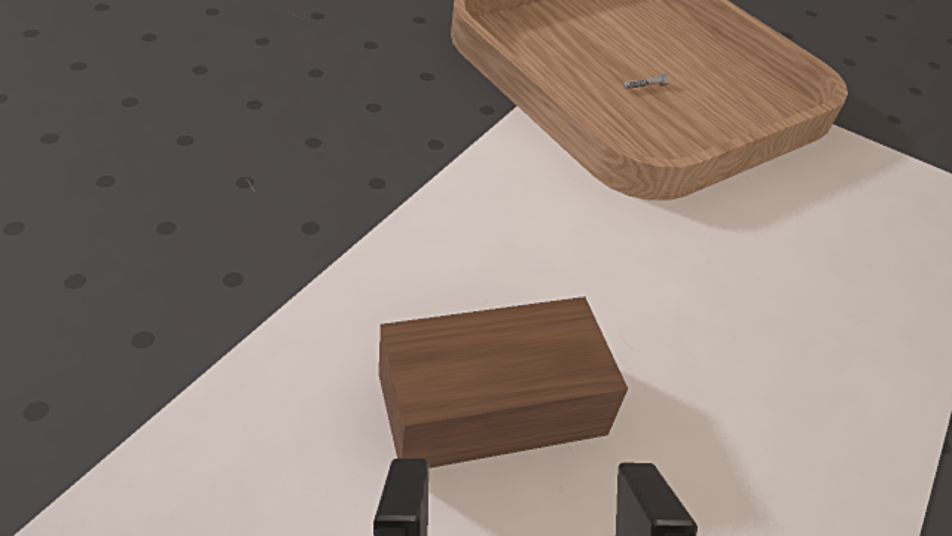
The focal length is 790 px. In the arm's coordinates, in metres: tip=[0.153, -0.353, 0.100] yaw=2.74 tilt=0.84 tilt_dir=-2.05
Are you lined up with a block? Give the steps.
Block: pixel (497, 381)
Spot straight below the gripper: below the picture
Offset right in the picture: about 0.018 m
Offset up in the picture: about 0.141 m
Picture right, in the arm's axes = (cos(yaw), sin(yaw)) = (cos(2.74), sin(2.74)) = (-0.920, 0.391)
Picture up, in the arm's axes = (-sin(yaw), cos(yaw)) = (-0.391, -0.920)
Move = offset right * picture right + offset up * picture up = 0.018 * (-0.920, 0.391) + 0.141 * (-0.391, -0.920) = (-0.072, -0.123) m
Target = tip + move = (0.153, -0.353) + (-0.072, -0.123) = (0.081, -0.476) m
Length of the move = sqrt((-0.072)^2 + (-0.123)^2) = 0.143 m
Lined up (within 0.02 m)? 0.143 >= 0.02, so no
